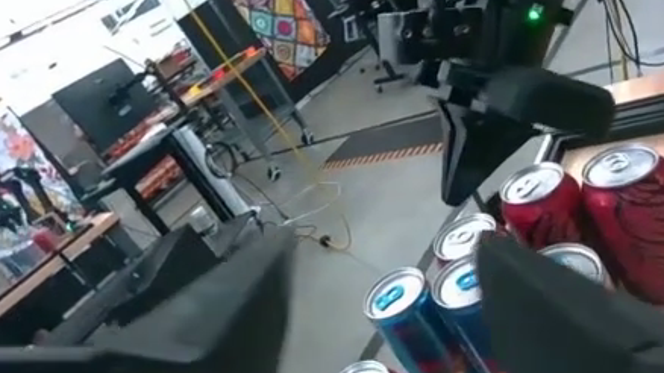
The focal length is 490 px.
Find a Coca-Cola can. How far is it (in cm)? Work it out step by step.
Location: (540, 190)
Edges: (502, 213), (580, 198)
Apparent span = √((580 − 502)² + (213 − 198)²) = 79 px
Real span ≈ 6.1 cm
Distance from the camera = focal length × real span / apparent span = 490 × 6.1 / 79 = 37.8 cm
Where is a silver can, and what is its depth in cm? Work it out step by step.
Location: (455, 240)
Edges: (434, 251), (495, 221)
Apparent span = √((495 − 434)² + (251 − 221)²) = 68 px
Real span ≈ 5.5 cm
Distance from the camera = focal length × real span / apparent span = 490 × 5.5 / 68 = 39.6 cm
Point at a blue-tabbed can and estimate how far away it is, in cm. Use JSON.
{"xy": [402, 313], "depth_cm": 34.3}
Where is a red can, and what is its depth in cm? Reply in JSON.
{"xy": [634, 197], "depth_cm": 34.5}
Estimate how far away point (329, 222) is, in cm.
307.1
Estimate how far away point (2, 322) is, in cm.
245.8
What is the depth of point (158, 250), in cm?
251.0
